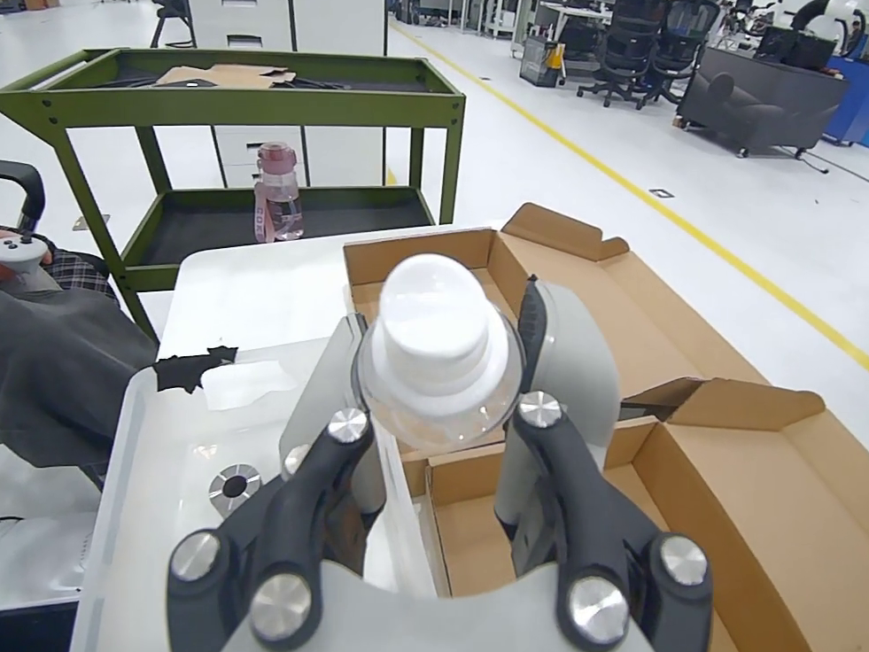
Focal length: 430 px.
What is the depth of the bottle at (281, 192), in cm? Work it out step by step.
Real size ≈ 9.3 cm
Edge pixels: (254, 192), (298, 192)
Apparent size = 298 − 254 = 44 px
Depth = focal length × real size / apparent size = 430 × 9.3 / 44 = 90.9 cm
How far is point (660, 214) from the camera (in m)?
2.173
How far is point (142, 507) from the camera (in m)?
0.353
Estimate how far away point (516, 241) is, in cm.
59.7
